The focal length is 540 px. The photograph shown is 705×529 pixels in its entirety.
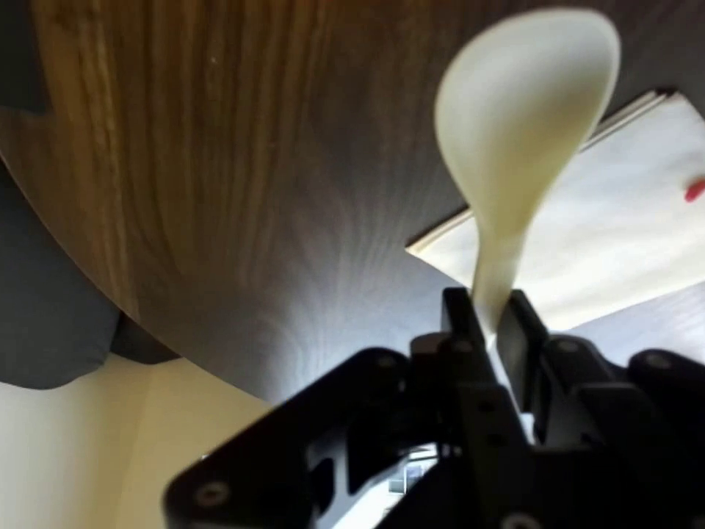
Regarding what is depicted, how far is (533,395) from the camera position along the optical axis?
0.133 metres

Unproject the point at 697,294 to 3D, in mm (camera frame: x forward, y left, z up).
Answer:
(256, -170, -15)

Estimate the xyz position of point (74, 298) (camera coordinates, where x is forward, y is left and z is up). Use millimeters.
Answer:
(1184, 589, -73)

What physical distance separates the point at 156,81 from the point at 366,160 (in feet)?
0.235

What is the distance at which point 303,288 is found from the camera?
271mm

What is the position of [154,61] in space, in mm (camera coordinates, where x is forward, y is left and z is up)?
(165, 59, 61)

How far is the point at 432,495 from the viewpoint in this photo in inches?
3.34

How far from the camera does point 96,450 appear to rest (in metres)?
1.549

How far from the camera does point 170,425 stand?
1471 mm

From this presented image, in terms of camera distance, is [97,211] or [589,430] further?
[97,211]

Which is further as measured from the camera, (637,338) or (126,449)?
(126,449)

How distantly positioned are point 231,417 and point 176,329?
111.5cm

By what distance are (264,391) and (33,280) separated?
90.3cm

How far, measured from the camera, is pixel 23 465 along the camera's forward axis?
1436mm

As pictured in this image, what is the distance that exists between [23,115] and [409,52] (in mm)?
131

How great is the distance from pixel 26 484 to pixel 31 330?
50.9 centimetres

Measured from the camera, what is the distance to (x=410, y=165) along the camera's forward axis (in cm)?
19.4

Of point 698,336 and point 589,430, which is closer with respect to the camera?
point 589,430

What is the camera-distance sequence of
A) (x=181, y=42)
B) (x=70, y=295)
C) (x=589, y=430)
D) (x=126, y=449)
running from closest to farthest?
(x=589, y=430) → (x=181, y=42) → (x=70, y=295) → (x=126, y=449)

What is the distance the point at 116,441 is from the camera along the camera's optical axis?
1557 mm

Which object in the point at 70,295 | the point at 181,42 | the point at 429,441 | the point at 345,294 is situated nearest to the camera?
the point at 429,441

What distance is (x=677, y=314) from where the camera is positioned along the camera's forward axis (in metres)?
0.273

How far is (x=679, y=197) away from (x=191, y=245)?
20.1 centimetres
